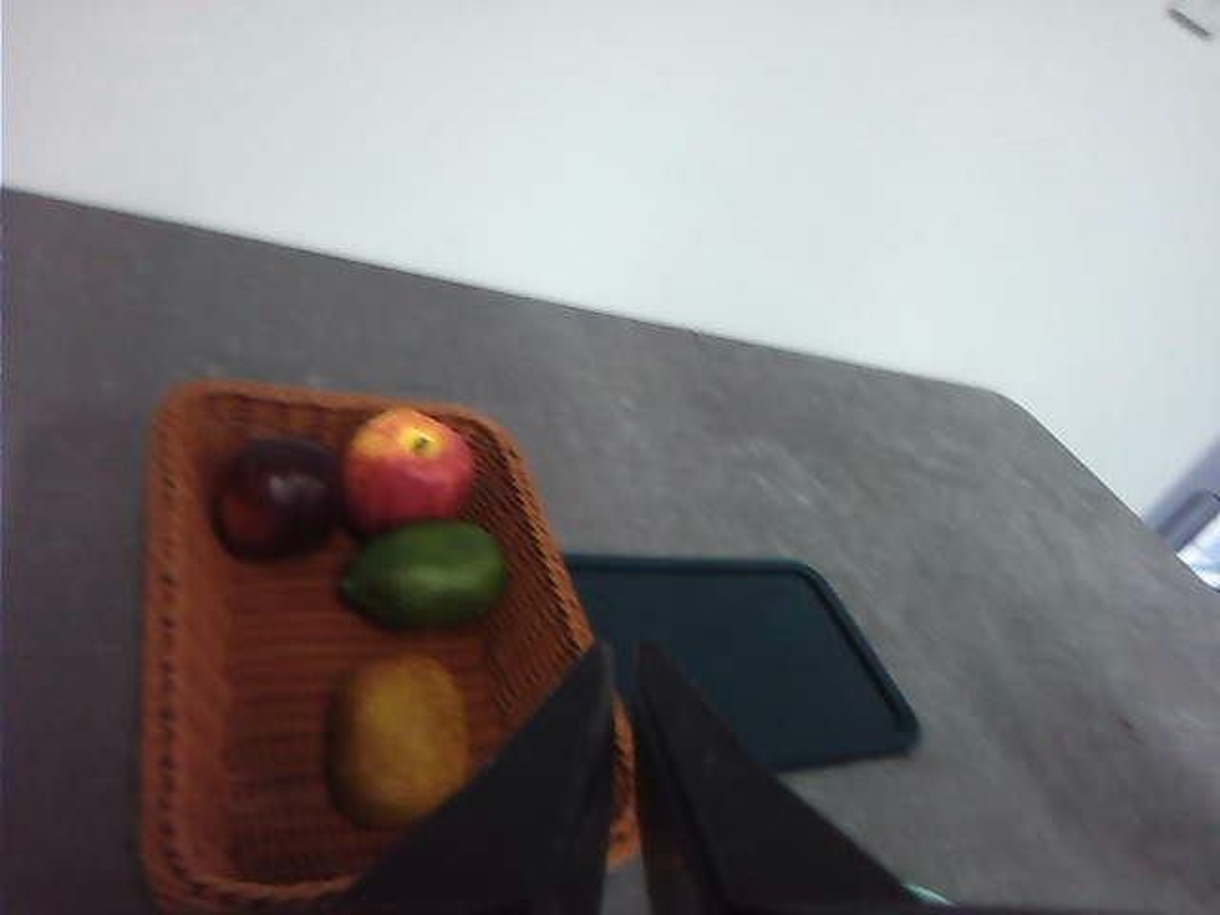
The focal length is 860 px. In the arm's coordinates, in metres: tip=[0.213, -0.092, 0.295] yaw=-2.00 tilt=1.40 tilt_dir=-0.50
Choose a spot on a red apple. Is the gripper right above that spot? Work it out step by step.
Red apple: at (405, 467)
Going straight down, the gripper lands: below the image
Offset right in the image ~ -0.054 m
Offset up in the image ~ 0.299 m
Image right, in the arm's axes = (cos(yaw), sin(yaw)) = (cos(-2.00), sin(-2.00)) = (-0.416, -0.909)
Image up, in the arm's axes = (-sin(yaw), cos(yaw)) = (0.909, -0.416)
Move = offset right * image right + offset up * image up = -0.054 * (-0.416, -0.909) + 0.299 * (0.909, -0.416) = (0.294, -0.075) m
New position = tip + move = (0.213, -0.092) + (0.294, -0.075) = (0.507, -0.167) m
Length of the move = sqrt(0.294**2 + (-0.075)**2) = 0.303 m
Lined up (within 0.02 m)? 0.303 >= 0.02, so no
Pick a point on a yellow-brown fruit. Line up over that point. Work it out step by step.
Yellow-brown fruit: at (397, 740)
Going straight down, the gripper lands: below the image
Offset right in the image ~ -0.017 m
Offset up in the image ~ 0.152 m
Image right, in the arm's axes = (cos(yaw), sin(yaw)) = (cos(-2.00), sin(-2.00)) = (-0.416, -0.909)
Image up, in the arm's axes = (-sin(yaw), cos(yaw)) = (0.909, -0.416)
Move = offset right * image right + offset up * image up = -0.017 * (-0.416, -0.909) + 0.152 * (0.909, -0.416) = (0.145, -0.048) m
New position = tip + move = (0.213, -0.092) + (0.145, -0.048) = (0.358, -0.140) m
Length of the move = sqrt(0.145**2 + (-0.048)**2) = 0.153 m
Lined up already (within 0.02 m)? 0.153 >= 0.02, so no
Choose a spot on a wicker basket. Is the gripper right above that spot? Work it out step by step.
Wicker basket: at (193, 631)
Going straight down, the gripper lands: below the image
Offset right in the image ~ -0.109 m
Offset up in the image ~ 0.181 m
Image right, in the arm's axes = (cos(yaw), sin(yaw)) = (cos(-2.00), sin(-2.00)) = (-0.416, -0.909)
Image up, in the arm's axes = (-sin(yaw), cos(yaw)) = (0.909, -0.416)
Move = offset right * image right + offset up * image up = -0.109 * (-0.416, -0.909) + 0.181 * (0.909, -0.416) = (0.210, 0.024) m
New position = tip + move = (0.213, -0.092) + (0.210, 0.024) = (0.423, -0.068) m
Length of the move = sqrt(0.210**2 + 0.024**2) = 0.211 m
Lined up (within 0.02 m)? 0.211 >= 0.02, so no
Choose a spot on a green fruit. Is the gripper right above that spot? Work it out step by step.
Green fruit: at (424, 574)
Going straight down, the gripper lands: below the image
Offset right in the image ~ -0.027 m
Offset up in the image ~ 0.246 m
Image right, in the arm's axes = (cos(yaw), sin(yaw)) = (cos(-2.00), sin(-2.00)) = (-0.416, -0.909)
Image up, in the arm's axes = (-sin(yaw), cos(yaw)) = (0.909, -0.416)
Move = offset right * image right + offset up * image up = -0.027 * (-0.416, -0.909) + 0.246 * (0.909, -0.416) = (0.235, -0.078) m
New position = tip + move = (0.213, -0.092) + (0.235, -0.078) = (0.448, -0.170) m
Length of the move = sqrt(0.235**2 + (-0.078)**2) = 0.248 m
Lined up (within 0.02 m)? 0.248 >= 0.02, so no
